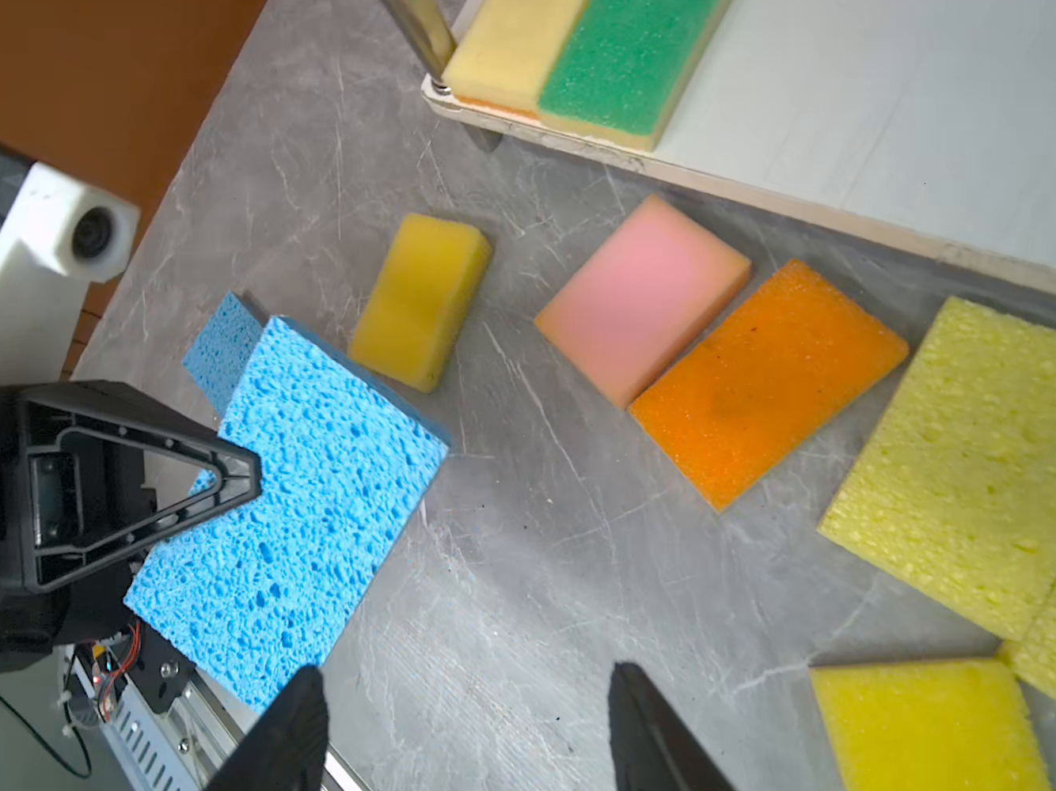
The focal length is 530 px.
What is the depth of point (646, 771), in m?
0.075
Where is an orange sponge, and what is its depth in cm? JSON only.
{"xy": [798, 350], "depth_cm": 26.8}
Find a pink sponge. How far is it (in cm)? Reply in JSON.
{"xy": [661, 278], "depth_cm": 29.8}
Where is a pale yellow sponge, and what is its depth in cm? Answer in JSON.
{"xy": [988, 463], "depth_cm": 23.1}
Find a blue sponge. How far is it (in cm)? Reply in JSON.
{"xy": [249, 591], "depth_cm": 19.3}
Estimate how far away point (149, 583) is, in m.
0.198
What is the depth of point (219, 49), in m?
0.621
